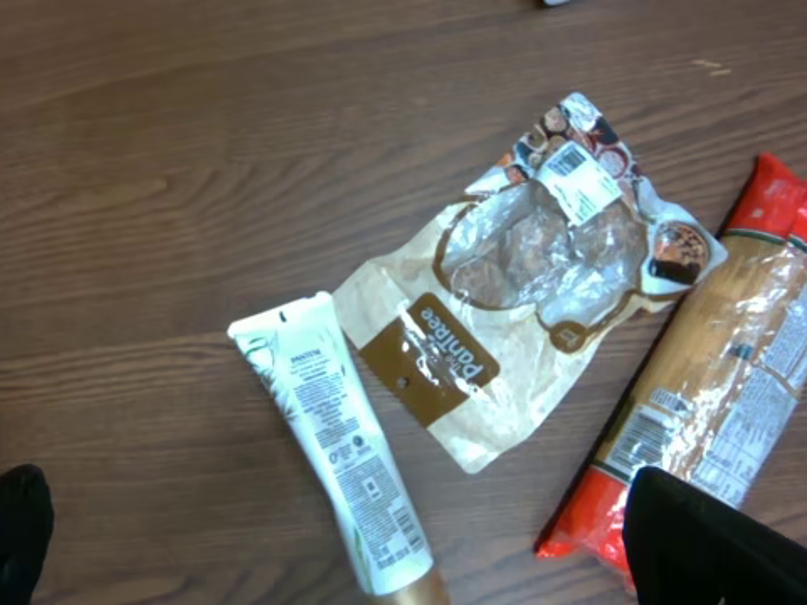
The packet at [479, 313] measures 5.3 in across.
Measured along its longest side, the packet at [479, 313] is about 8.6 in.
